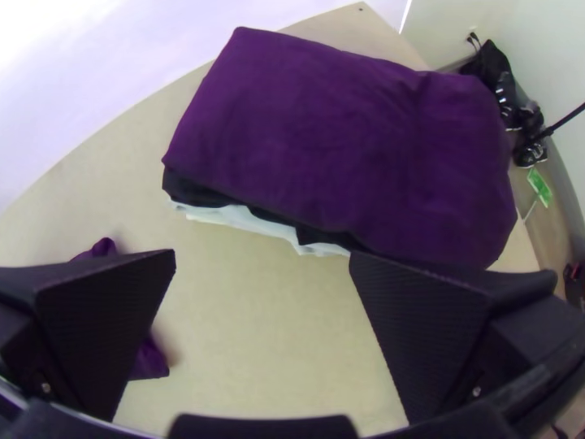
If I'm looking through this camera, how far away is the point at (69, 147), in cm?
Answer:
46.8 centimetres
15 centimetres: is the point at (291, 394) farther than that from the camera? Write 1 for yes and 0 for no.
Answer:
1
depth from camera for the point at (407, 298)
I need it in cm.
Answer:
7.2 centimetres
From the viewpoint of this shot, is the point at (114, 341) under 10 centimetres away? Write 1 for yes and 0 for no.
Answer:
1
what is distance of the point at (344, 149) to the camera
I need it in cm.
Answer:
19.8 centimetres
